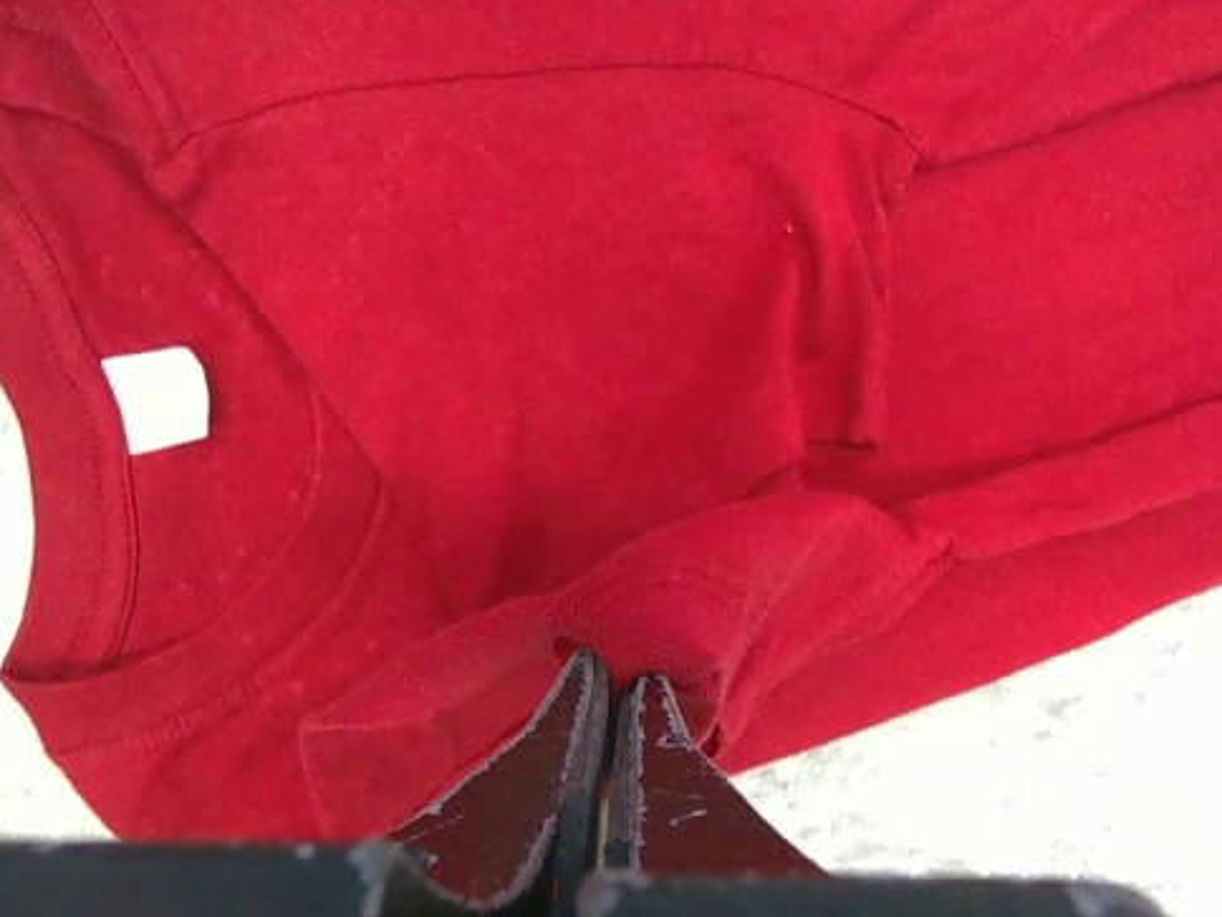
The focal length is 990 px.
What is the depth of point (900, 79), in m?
0.310
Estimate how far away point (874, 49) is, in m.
0.307
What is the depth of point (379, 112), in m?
0.268
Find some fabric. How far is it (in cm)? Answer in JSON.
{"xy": [804, 334], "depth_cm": 31.6}
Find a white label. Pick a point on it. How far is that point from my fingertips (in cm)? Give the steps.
Where the fingertips would meet: at (623, 679), depth: about 14.9 cm
White label: at (157, 385), depth: about 26.3 cm
Forward = object depth - fingertip depth = 26.3 - 14.9 = 11.4 cm
Right of the fingertips: about -12.9 cm
Down from the fingertips: about -6.5 cm
Straight-line distance = sqrt(forward^2 + right^2 + down^2) = sqrt(11.4^2 + (-12.9)^2 + (-6.5)^2) = 18.4 cm
